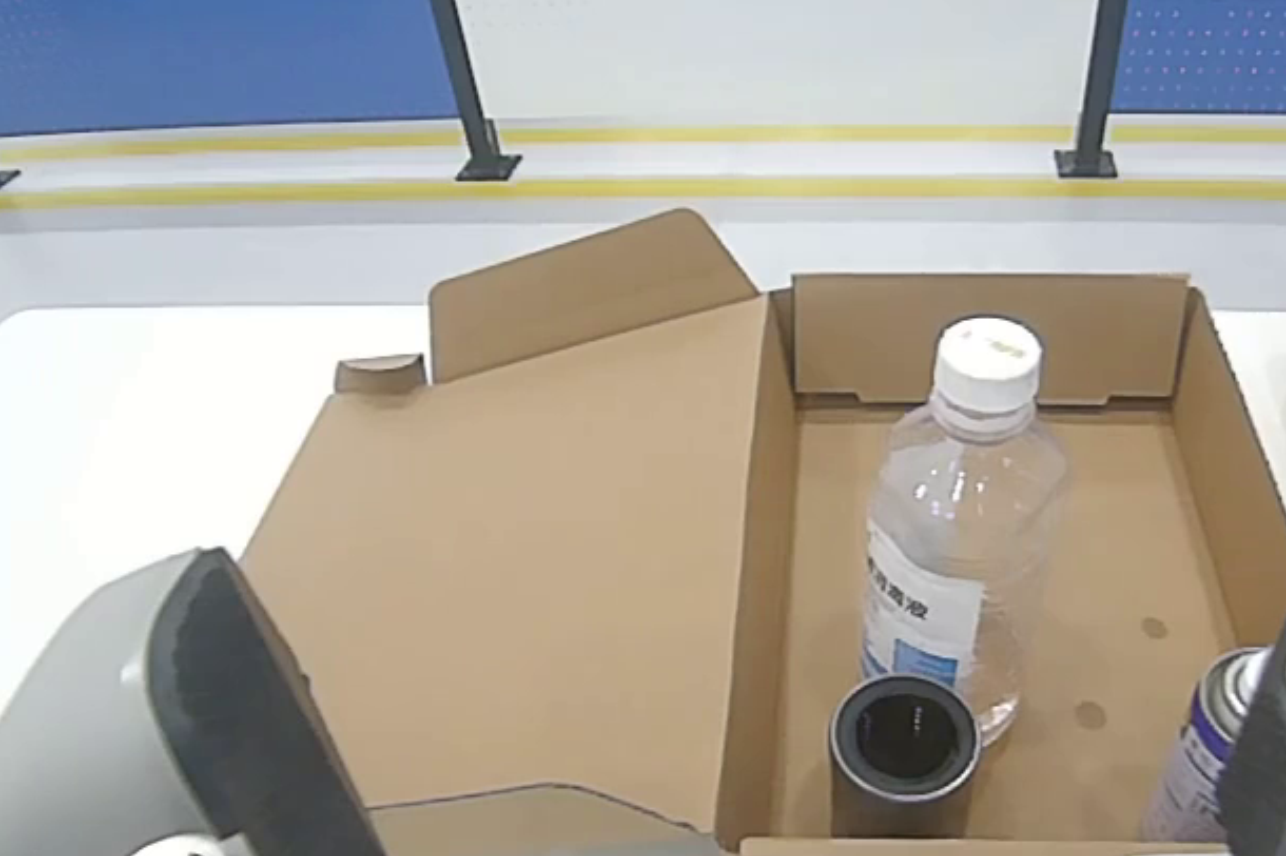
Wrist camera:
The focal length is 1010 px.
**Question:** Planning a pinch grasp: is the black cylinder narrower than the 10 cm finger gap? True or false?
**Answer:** true

